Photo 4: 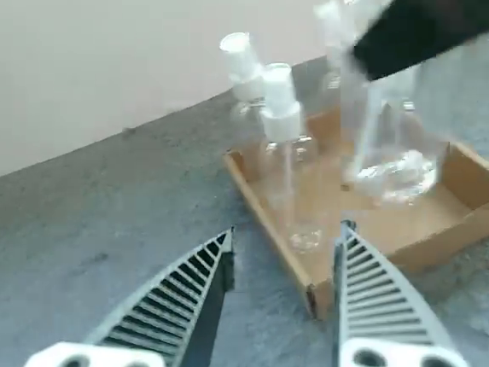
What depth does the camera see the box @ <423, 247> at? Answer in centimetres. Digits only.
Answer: 23.4
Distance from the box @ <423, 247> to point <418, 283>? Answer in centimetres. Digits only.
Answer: 3.0
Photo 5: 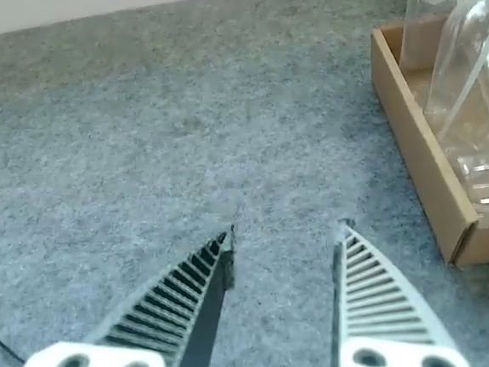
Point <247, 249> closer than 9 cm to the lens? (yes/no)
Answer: no
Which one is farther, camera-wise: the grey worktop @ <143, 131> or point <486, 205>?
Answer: grey worktop @ <143, 131>
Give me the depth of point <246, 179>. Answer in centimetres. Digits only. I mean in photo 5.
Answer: 25.1
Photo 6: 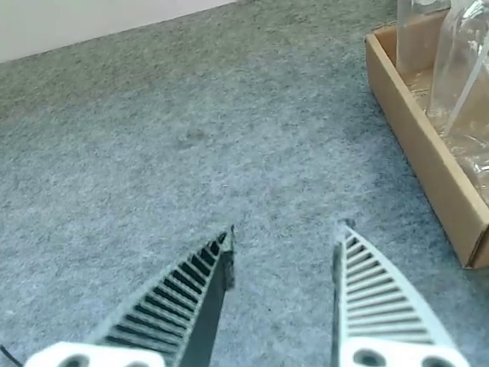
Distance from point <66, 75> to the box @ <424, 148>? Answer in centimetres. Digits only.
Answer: 36.5
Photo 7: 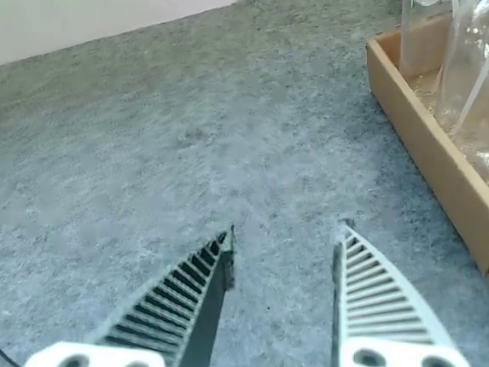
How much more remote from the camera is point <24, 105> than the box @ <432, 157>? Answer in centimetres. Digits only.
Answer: 20.3
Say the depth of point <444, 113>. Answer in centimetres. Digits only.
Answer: 24.4
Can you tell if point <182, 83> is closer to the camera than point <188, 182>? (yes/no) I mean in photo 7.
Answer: no
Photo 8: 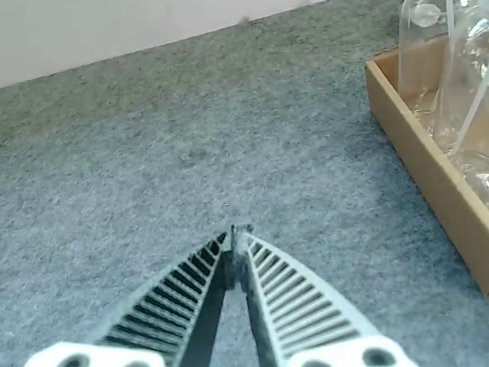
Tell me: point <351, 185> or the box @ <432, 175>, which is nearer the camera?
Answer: box @ <432, 175>
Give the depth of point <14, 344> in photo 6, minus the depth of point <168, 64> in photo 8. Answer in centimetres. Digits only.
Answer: -18.4
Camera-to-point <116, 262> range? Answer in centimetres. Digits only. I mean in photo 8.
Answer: 25.1
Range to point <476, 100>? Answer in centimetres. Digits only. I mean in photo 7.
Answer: 23.3
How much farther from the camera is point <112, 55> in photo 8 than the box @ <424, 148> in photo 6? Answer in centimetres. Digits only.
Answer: 25.8
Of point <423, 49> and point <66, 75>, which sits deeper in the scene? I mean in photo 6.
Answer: point <66, 75>
